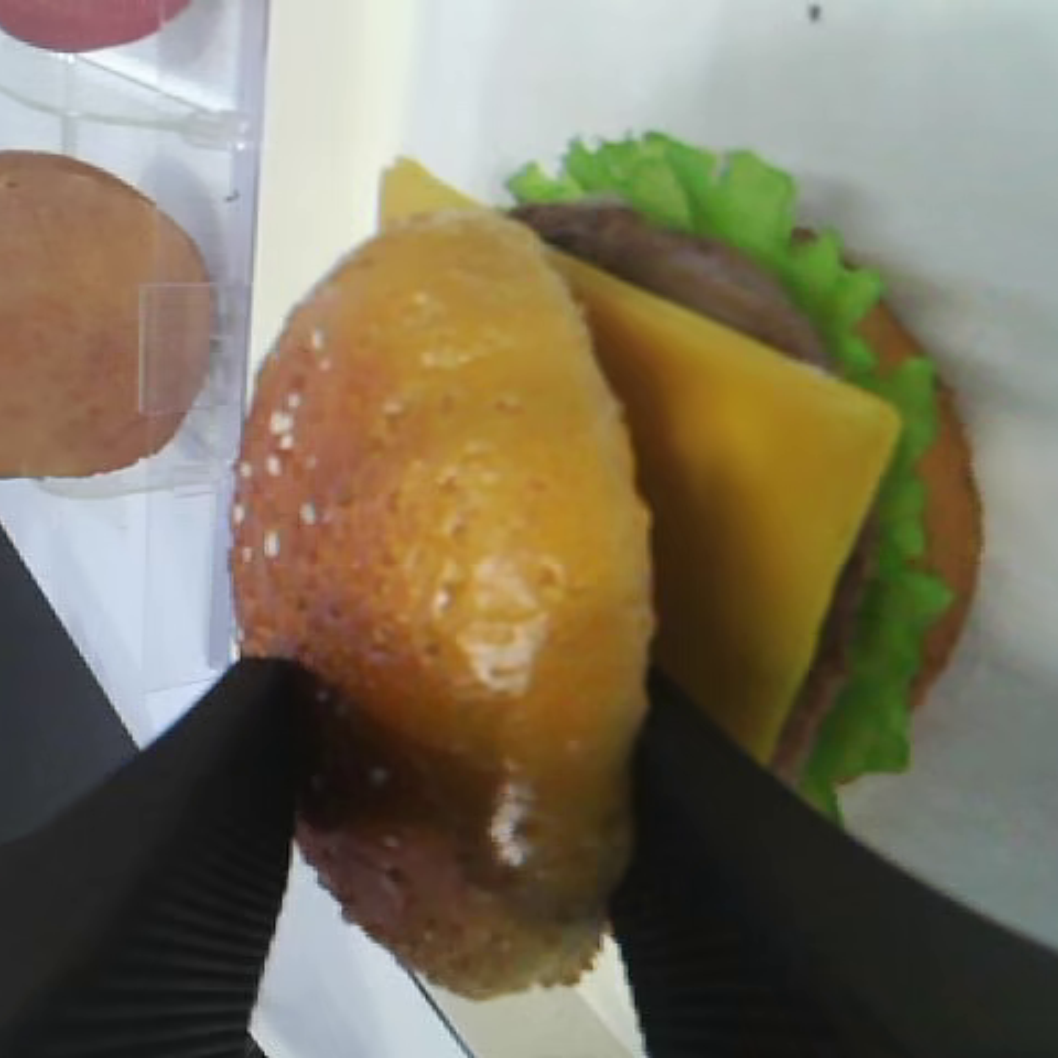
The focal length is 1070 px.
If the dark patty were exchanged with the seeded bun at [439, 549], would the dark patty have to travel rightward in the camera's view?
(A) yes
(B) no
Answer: B
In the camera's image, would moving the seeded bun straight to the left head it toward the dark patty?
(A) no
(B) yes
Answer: A
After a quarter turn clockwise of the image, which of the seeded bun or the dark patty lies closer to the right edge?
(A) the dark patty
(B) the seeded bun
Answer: A
